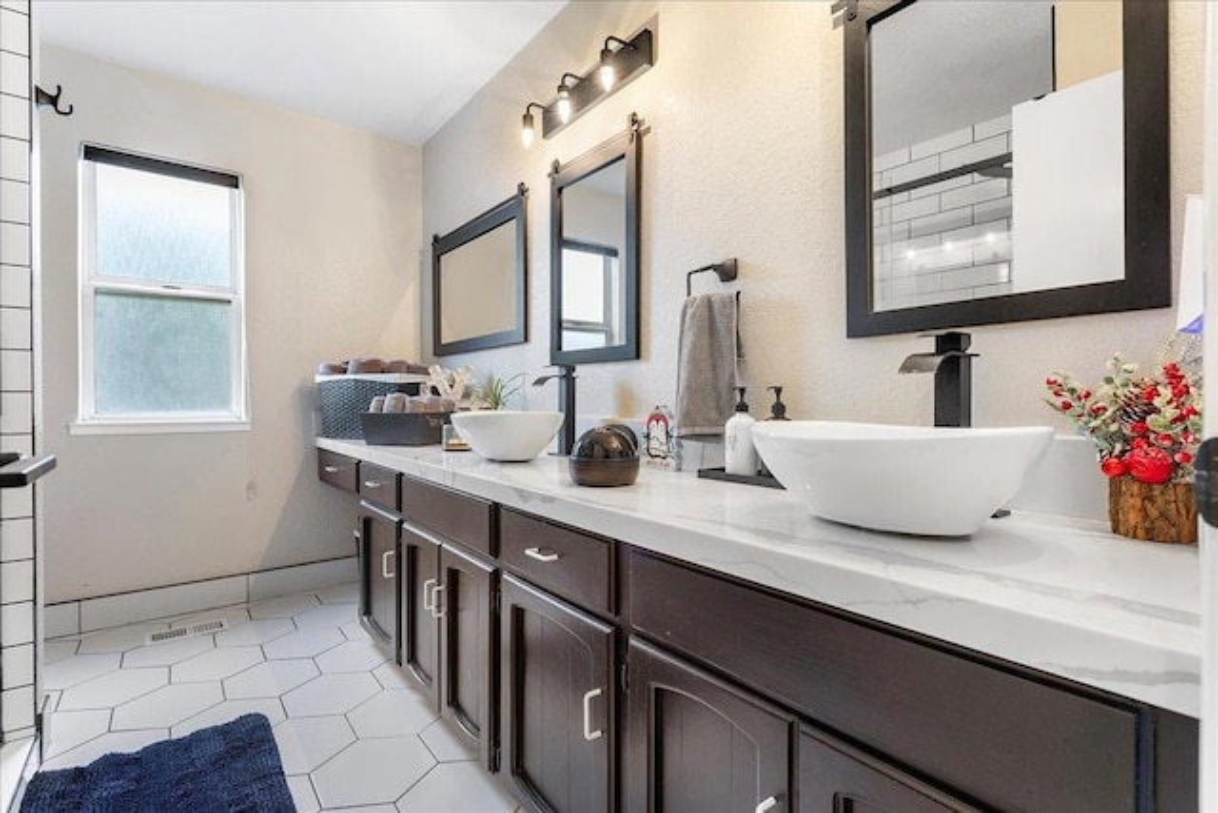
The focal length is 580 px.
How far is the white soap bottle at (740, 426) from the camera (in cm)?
141.1
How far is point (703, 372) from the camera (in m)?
1.538
